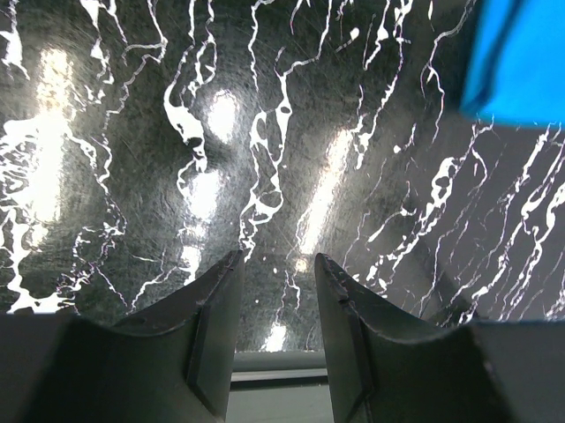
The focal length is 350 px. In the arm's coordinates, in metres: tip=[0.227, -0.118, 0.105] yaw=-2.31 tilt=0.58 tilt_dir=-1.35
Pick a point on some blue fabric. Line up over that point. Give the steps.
Blue fabric: pixel (515, 84)
Going straight down, the gripper lands at: (230, 191)
Error right in the image ≈ 0.216 m
Error up in the image ≈ 0.071 m
Image right, in the arm's axes = (cos(yaw), sin(yaw)) = (cos(-2.31), sin(-2.31)) = (-0.674, -0.739)
Image up, in the arm's axes = (-sin(yaw), cos(yaw)) = (0.739, -0.674)
Move = error right × image right + error up × image up = 0.216 × (-0.674, -0.739) + 0.071 × (0.739, -0.674) = (-0.093, -0.207) m
Target = tip + move = (0.227, -0.118) + (-0.093, -0.207) = (0.134, -0.325) m
Length of the move = √((-0.093)² + (-0.207)²) = 0.227 m
Already lined up (within 0.02 m)? 0.227 ≥ 0.02, so no
